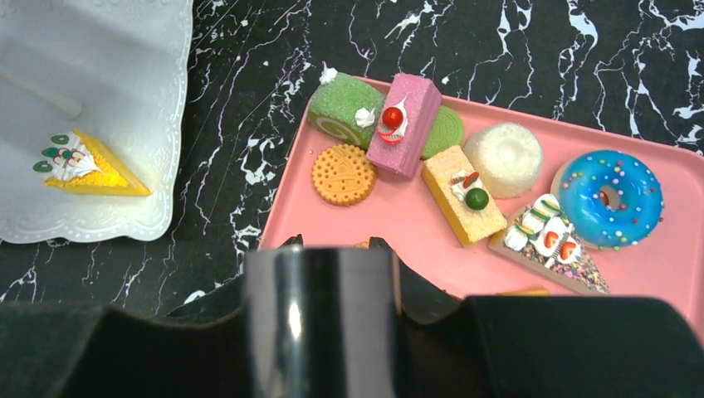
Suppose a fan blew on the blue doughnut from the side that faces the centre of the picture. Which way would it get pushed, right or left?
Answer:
right
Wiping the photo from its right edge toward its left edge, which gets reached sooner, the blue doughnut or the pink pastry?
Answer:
the blue doughnut
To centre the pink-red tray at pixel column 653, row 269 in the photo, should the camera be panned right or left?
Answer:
right
